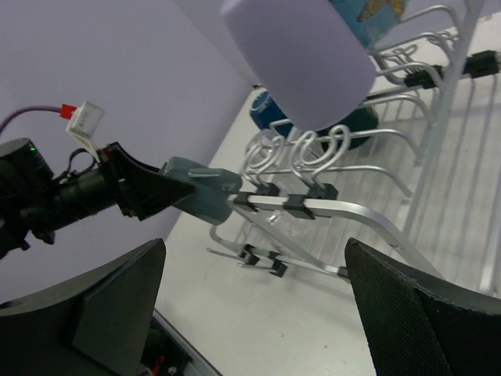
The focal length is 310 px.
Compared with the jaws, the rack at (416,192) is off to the right.
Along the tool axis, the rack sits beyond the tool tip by 1.7 inches.
